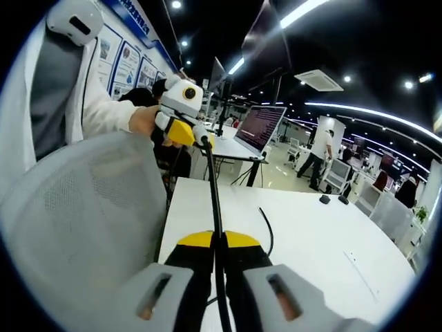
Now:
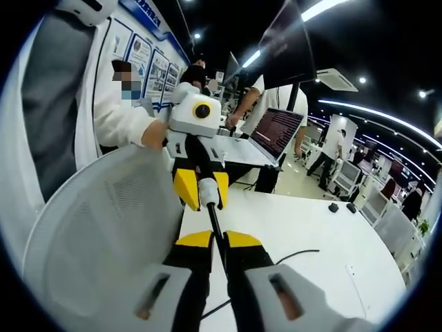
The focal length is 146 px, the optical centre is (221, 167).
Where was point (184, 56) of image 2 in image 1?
[172, 64]
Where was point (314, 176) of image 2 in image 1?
[304, 177]
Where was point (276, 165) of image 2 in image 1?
[261, 157]
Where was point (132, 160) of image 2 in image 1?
[120, 144]
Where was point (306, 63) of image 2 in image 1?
[283, 57]
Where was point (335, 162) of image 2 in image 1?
[324, 161]
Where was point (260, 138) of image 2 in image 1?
[244, 135]
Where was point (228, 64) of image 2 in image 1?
[213, 69]
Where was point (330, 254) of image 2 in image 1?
[328, 243]
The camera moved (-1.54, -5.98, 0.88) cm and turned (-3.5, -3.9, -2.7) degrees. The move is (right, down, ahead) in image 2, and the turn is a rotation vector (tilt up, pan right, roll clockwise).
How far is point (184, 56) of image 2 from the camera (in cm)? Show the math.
Match in image 1: (172, 64)
Lens distortion: too large to triangulate
Depth by eye ≈ 295.1 cm
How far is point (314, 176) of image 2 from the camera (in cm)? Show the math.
Match in image 1: (304, 177)
Lens distortion: too large to triangulate
Depth by eye ≈ 363.7 cm
